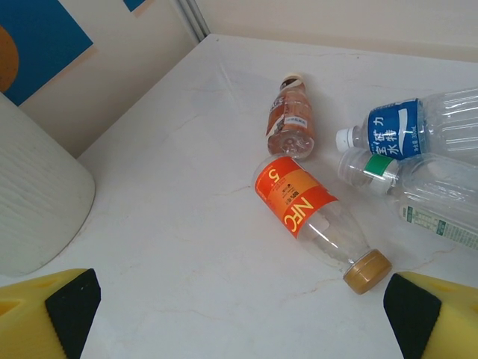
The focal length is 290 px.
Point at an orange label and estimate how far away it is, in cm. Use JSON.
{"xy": [291, 192], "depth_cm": 29.0}
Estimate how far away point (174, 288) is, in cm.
35.0
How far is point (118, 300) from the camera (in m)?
0.370
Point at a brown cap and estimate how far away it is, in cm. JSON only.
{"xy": [370, 269], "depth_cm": 24.5}
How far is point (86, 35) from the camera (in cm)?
59.5
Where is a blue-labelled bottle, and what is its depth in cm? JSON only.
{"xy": [435, 123], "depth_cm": 27.7}
